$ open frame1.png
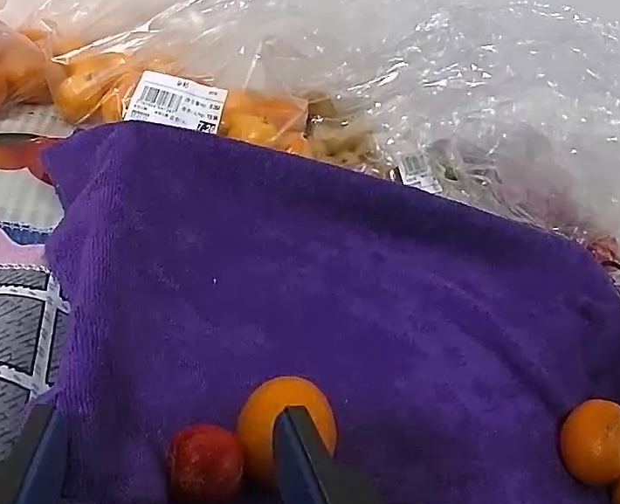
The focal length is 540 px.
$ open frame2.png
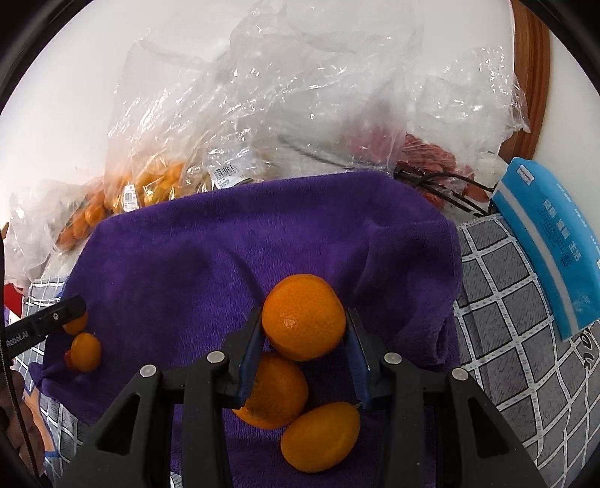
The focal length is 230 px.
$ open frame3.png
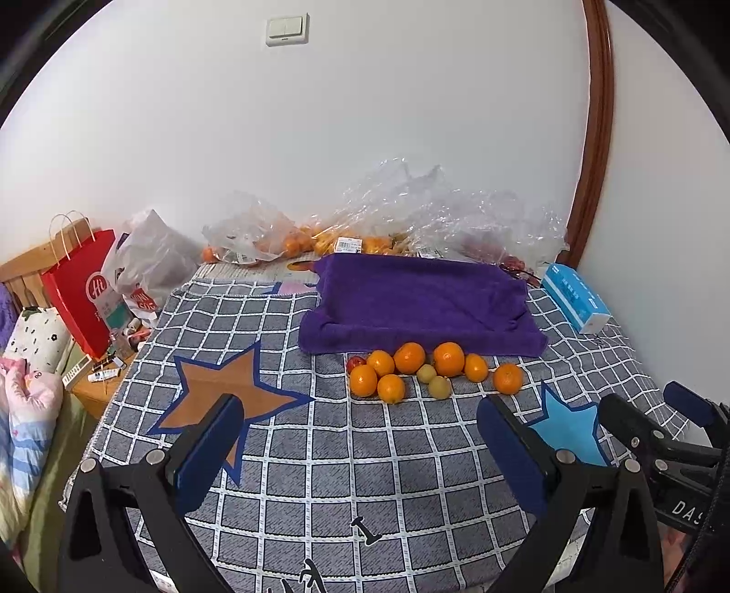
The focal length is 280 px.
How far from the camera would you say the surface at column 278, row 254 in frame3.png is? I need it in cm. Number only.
50.5
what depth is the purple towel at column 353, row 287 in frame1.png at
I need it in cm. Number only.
26.4
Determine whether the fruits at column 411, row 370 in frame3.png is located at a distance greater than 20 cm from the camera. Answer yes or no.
Yes
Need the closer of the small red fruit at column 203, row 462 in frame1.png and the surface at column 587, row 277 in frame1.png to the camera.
small red fruit at column 203, row 462 in frame1.png
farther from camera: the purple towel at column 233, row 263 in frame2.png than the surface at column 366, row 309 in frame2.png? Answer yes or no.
Yes
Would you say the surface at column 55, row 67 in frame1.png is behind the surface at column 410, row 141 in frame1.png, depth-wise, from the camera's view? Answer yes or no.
No
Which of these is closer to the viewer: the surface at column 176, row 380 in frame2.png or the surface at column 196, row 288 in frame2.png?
surface at column 176, row 380 in frame2.png
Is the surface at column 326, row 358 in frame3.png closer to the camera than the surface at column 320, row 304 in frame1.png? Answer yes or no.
No
